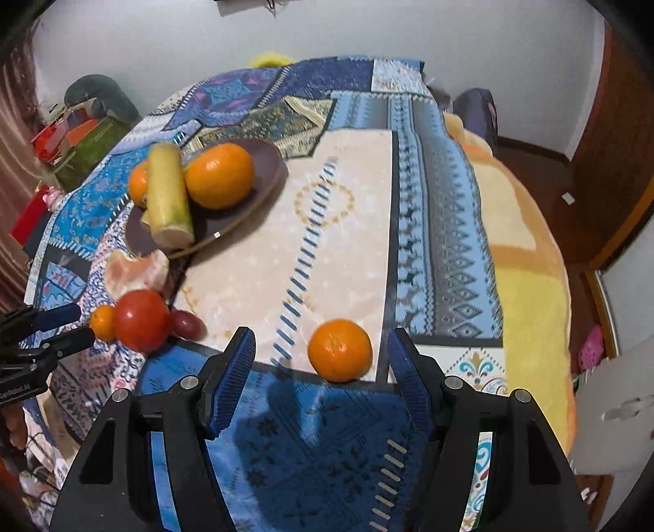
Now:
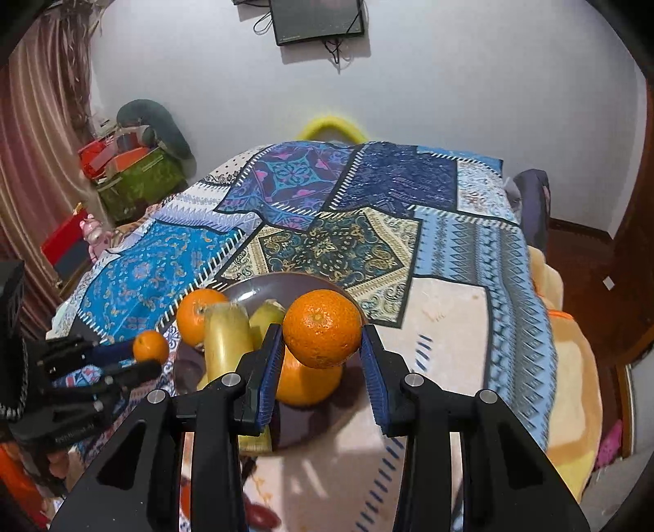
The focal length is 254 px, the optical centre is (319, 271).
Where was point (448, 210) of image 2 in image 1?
[362, 91]
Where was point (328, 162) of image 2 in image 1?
[259, 79]
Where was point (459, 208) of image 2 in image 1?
[372, 89]
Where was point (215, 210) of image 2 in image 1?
[162, 130]
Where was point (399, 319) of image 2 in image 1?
[310, 153]
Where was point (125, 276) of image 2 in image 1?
[88, 193]
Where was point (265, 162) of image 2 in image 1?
[204, 88]
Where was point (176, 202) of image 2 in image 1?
[129, 136]
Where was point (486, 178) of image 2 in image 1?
[399, 69]
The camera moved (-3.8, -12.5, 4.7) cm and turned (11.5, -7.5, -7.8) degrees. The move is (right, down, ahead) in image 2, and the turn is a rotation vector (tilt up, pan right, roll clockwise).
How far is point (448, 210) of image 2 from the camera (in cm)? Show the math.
Match in image 1: (362, 91)
Lens distortion: too large to triangulate
Depth by eye ≈ 34.1 cm
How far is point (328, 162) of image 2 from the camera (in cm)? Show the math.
Match in image 1: (259, 79)
Lens distortion: too large to triangulate
Depth by eye ≈ 47.6 cm
